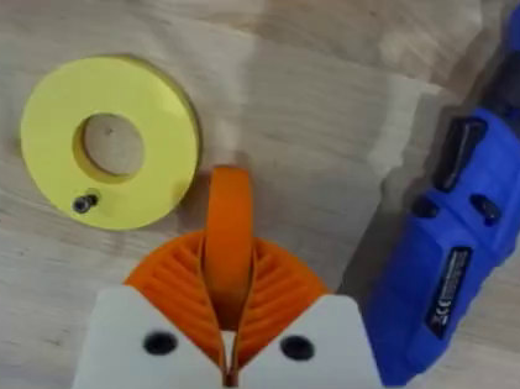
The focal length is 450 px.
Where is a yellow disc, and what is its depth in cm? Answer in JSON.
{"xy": [100, 85], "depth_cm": 21.4}
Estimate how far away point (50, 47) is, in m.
0.222
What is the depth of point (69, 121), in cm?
22.1
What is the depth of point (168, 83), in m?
0.215
